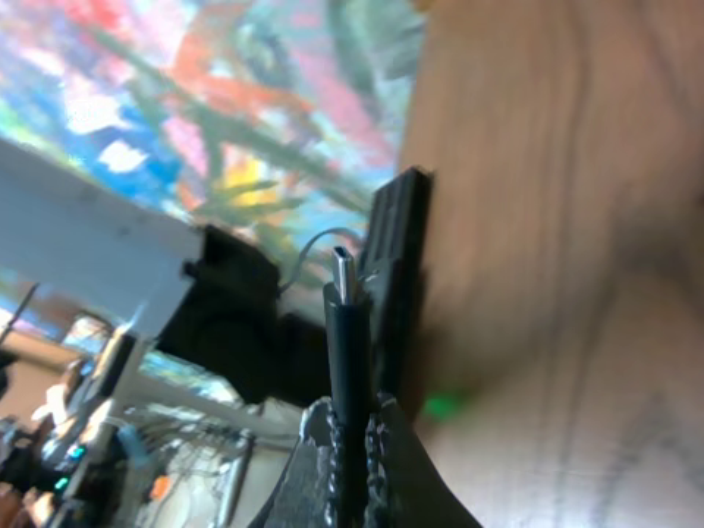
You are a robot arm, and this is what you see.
is pixel (68, 280) behind pixel (607, 90) depth-wise
Answer yes or no. No.
Work out how much farther pixel (440, 140) lies from the camera than pixel (502, 277) does. Subtracting the depth of pixel (502, 277) from that of pixel (440, 140) gives 15.2 centimetres.
Pixel (84, 132) vs pixel (580, 459): how much deeper into the scene is the first? Measured from the camera, pixel (84, 132) sits behind pixel (580, 459) by 92.2 centimetres.
What is the depth value of pixel (593, 247)? From the lens, pixel (593, 247) is about 26.3 centimetres away.
How much is the distance from pixel (593, 247) to pixel (502, 277)? The real-world distance between pixel (593, 247) and pixel (502, 277) is approximately 6.2 centimetres.
